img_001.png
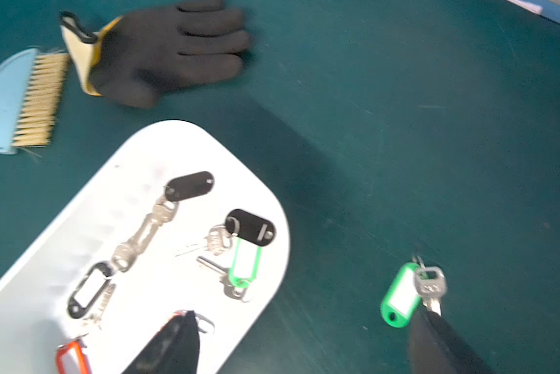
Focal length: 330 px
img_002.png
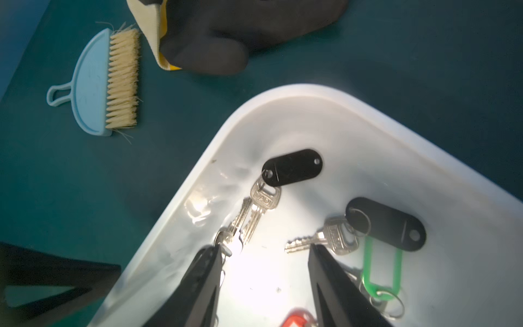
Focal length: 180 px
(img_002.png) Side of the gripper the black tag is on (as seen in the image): right
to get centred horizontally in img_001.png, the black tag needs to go right.
